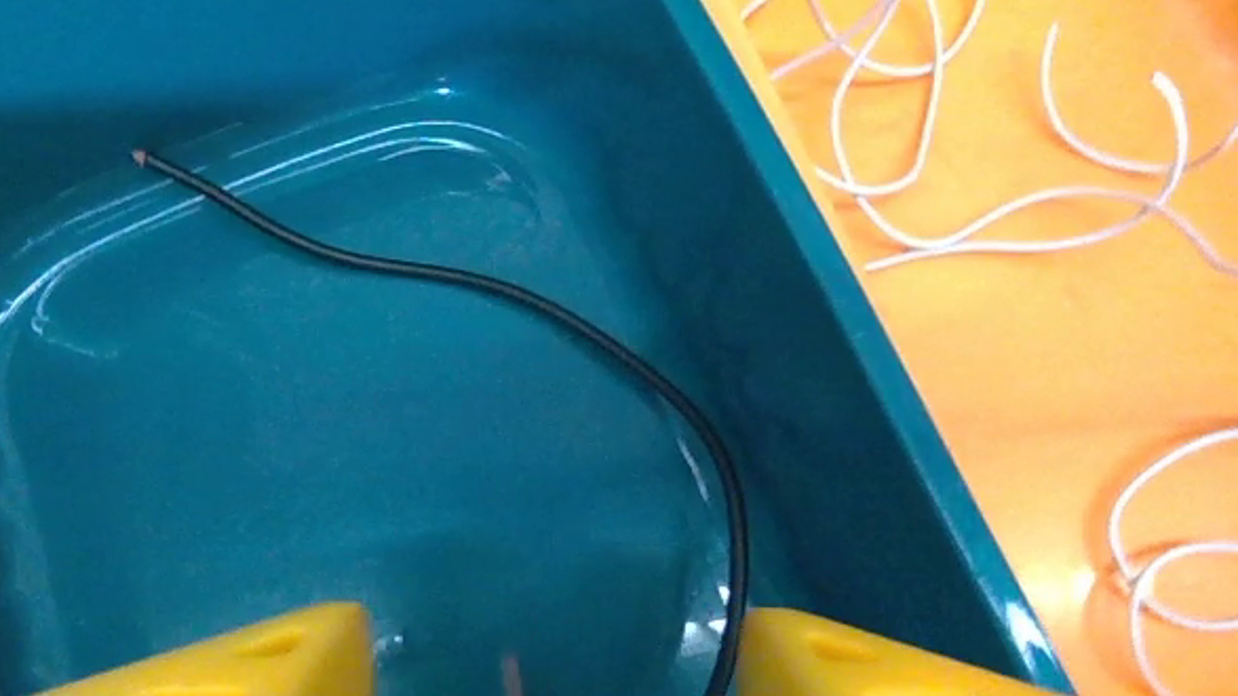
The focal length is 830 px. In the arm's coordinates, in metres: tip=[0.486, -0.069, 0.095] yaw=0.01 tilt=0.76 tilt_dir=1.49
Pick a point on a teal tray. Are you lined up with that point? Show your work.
Teal tray: at (171, 431)
Where the gripper would land, going straight down: (524, 628)
Error right in the image ~ -0.073 m
Error up in the image ~ 0.038 m
Image right, in the arm's axes = (cos(yaw), sin(yaw)) = (cos(0.01), sin(0.01)) = (1.000, 0.010)
Image up, in the arm's axes = (-sin(yaw), cos(yaw)) = (-0.010, 1.000)
Move = error right * image right + error up * image up = -0.073 * (1.000, 0.010) + 0.038 * (-0.010, 1.000) = (-0.073, 0.037) m
Target = tip + move = (0.486, -0.069) + (-0.073, 0.037) = (0.413, -0.032) m
Distance to move = sqrt((-0.073)**2 + 0.037**2) = 0.082 m
Lined up (within 0.02 m)? 0.082 >= 0.02, so no
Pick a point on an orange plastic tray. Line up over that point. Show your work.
Orange plastic tray: at (1061, 368)
Where the gripper would land, going straight down: (524, 628)
Error right in the image ~ 0.119 m
Error up in the image ~ 0.055 m
Image right, in the arm's axes = (cos(yaw), sin(yaw)) = (cos(0.01), sin(0.01)) = (1.000, 0.010)
Image up, in the arm's axes = (-sin(yaw), cos(yaw)) = (-0.010, 1.000)
Move = error right * image right + error up * image up = 0.119 * (1.000, 0.010) + 0.055 * (-0.010, 1.000) = (0.118, 0.056) m
Target = tip + move = (0.486, -0.069) + (0.118, 0.056) = (0.604, -0.013) m
Distance to move = sqrt(0.118**2 + 0.056**2) = 0.131 m
Lined up to begin with (within 0.02 m)? 0.131 >= 0.02, so no
